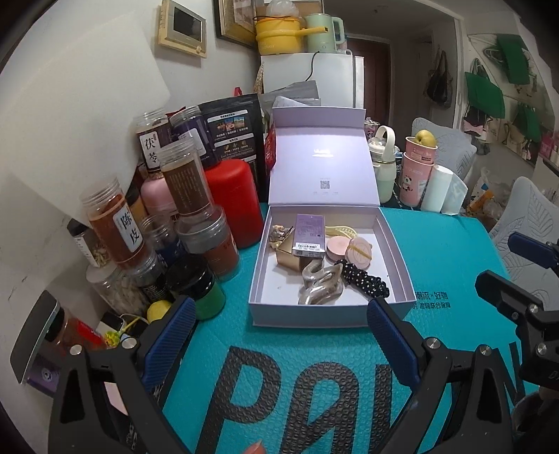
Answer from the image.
1. Is distance camera to the pink round compact seen at (337, 247) smaller than 10 inches?
no
2. I'd like the distance from the camera to the table seen at (438, 244).
14.6 inches
3. Between the teal bubble mailer seen at (315, 385) and the purple carton seen at (309, 232), what's closest to the camera?
the teal bubble mailer
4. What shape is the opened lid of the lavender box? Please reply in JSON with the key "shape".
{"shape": "rectangular"}
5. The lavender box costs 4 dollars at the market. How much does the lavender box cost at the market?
4 dollars
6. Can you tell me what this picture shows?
A robot's black gripper reaches over a turquoise table with an open lavender box of small items, while jars and containers crowd the left side and more kitchen things stand at the back.
7. How far is the pink disc seen at (360, 256) from me, looking through this camera?
13.4 inches
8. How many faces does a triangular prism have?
Five faces
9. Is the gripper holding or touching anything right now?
No, the black gripper fingers look empty.
